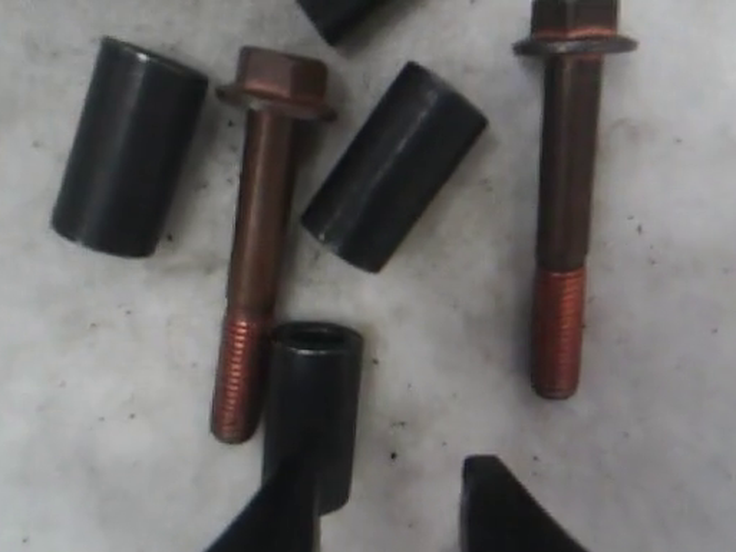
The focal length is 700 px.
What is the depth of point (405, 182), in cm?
11.8
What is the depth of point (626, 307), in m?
0.140
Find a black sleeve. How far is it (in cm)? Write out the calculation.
Pixel: (313, 410)
Opposite edges: (264, 413), (356, 422)
Span in the image = sqrt((356 - 264)**2 + (422 - 413)**2) = 92 px
True span ~ 1.7 cm
Distance from the camera = focal length * true span / span in the image = 700 * 1.7 / 92 = 12.9 cm
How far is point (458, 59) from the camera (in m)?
0.128
